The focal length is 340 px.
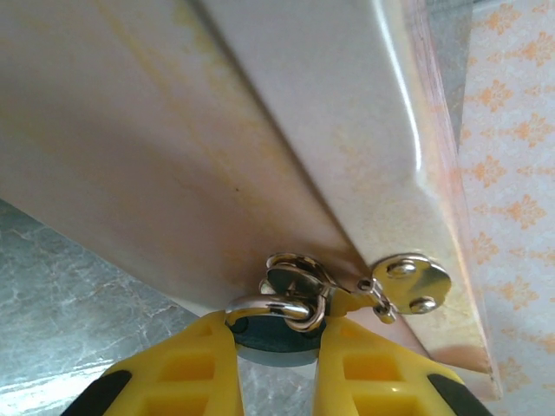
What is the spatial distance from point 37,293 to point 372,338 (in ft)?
0.396

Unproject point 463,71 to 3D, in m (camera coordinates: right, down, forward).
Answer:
(0.319, -0.231, 0.567)

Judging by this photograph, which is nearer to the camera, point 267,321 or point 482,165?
point 267,321

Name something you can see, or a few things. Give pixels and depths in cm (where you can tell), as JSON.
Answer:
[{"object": "padlock", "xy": [270, 347], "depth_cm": 8.5}, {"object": "tin box", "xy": [217, 156]}]

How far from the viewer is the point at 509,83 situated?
2.013ft

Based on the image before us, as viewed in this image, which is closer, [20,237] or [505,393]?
[20,237]

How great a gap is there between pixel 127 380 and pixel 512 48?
790 mm

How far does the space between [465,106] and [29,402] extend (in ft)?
2.484

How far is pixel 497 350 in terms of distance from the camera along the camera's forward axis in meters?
0.597

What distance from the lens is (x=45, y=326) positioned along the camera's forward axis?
129 mm

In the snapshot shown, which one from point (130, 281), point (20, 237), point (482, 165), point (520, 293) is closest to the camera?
point (20, 237)

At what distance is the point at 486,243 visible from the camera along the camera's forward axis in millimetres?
620

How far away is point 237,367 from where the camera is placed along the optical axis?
6.7cm

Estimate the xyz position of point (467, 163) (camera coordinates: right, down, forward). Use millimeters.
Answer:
(372, -87, 648)

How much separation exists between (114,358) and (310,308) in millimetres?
116

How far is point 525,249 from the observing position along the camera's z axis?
1.910 ft

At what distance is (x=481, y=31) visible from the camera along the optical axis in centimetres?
64.8

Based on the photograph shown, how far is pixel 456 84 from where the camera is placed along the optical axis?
21.28 inches
